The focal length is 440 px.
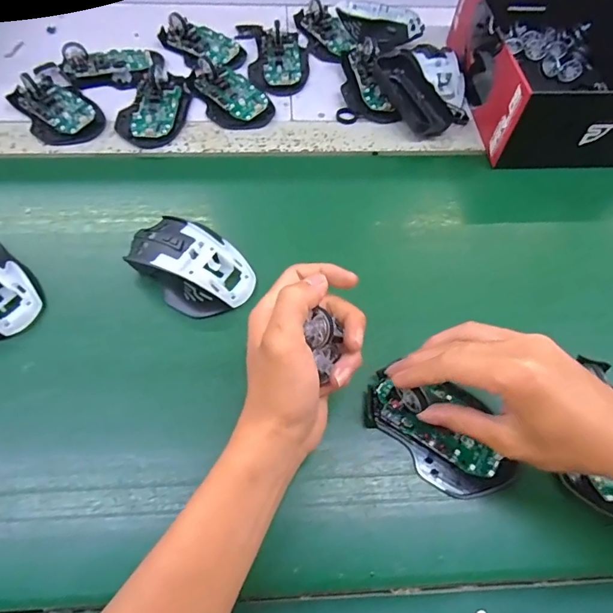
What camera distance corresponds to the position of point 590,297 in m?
0.453

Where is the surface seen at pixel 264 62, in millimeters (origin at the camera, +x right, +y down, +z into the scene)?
(-53, -303, 546)

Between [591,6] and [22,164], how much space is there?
0.693 meters

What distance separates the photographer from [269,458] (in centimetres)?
25.2

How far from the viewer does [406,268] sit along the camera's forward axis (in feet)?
1.441

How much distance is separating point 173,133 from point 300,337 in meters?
0.346

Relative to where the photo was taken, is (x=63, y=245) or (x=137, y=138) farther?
(x=137, y=138)

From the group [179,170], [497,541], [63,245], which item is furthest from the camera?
[179,170]

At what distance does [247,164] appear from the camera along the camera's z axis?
1.516 ft

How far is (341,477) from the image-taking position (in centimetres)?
31.9

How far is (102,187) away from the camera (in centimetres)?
44.2

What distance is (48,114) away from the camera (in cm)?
48.1

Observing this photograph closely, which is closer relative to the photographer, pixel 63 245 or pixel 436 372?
pixel 436 372

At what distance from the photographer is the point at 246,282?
38.6cm

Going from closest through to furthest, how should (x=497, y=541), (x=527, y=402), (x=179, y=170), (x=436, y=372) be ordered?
1. (x=527, y=402)
2. (x=436, y=372)
3. (x=497, y=541)
4. (x=179, y=170)

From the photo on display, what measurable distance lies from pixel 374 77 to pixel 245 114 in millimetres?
159

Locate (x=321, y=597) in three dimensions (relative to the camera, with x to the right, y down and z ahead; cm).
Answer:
(1.0, 18.9, 28.5)

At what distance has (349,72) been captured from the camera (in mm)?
528

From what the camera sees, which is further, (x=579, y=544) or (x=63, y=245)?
(x=63, y=245)

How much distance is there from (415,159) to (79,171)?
1.172 feet

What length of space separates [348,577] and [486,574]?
0.305 ft

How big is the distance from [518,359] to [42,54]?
644 mm

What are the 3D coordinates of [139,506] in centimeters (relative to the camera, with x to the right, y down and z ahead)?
(-11.6, 13.9, 30.5)
